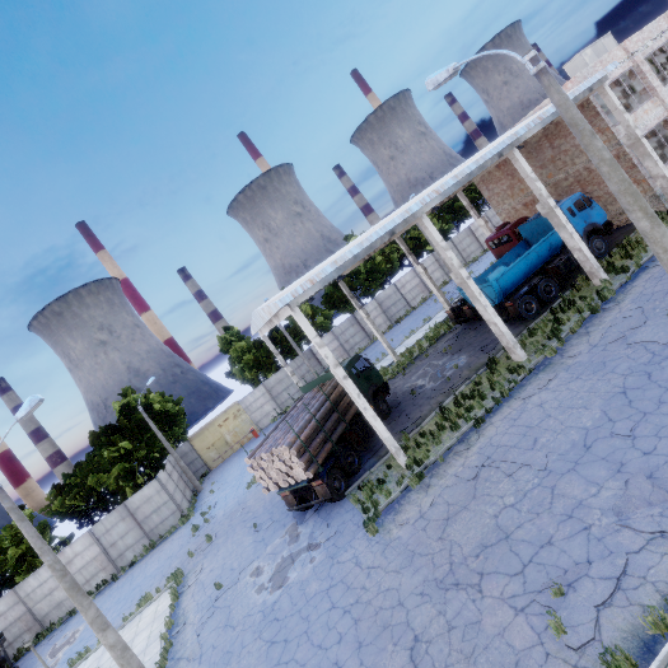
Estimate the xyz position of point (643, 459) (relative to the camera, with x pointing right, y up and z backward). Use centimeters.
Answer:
(717, -290, -1011)

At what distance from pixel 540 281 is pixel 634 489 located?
14612 millimetres

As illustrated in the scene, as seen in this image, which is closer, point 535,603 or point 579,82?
point 535,603

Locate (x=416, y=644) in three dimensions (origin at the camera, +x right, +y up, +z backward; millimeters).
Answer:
(1806, -6872, -9611)

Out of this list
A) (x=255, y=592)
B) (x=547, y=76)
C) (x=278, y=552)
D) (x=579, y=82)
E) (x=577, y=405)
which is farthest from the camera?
(x=579, y=82)

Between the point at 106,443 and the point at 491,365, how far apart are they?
31592 mm

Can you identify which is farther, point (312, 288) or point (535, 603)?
point (312, 288)

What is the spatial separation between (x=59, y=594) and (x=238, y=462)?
14620mm

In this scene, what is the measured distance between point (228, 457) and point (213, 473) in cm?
239

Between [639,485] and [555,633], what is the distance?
3.64m

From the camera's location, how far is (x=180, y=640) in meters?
16.0

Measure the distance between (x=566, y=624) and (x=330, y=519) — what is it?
10142 mm

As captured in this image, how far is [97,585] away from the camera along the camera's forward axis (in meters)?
28.1

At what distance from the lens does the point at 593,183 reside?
25.3 m

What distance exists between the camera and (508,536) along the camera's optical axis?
10623 millimetres

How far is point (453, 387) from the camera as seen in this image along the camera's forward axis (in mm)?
20474

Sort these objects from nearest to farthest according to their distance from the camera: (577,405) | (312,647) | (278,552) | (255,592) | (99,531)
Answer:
(312,647) < (577,405) < (255,592) < (278,552) < (99,531)

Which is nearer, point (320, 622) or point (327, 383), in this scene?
point (320, 622)

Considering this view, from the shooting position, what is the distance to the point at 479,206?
58924 millimetres

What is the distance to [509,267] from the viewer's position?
70.3 ft

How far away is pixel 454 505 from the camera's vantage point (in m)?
12.9

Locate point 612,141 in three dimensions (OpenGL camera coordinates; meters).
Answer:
(15.45, 10.75, -22.96)

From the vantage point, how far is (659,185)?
863 inches
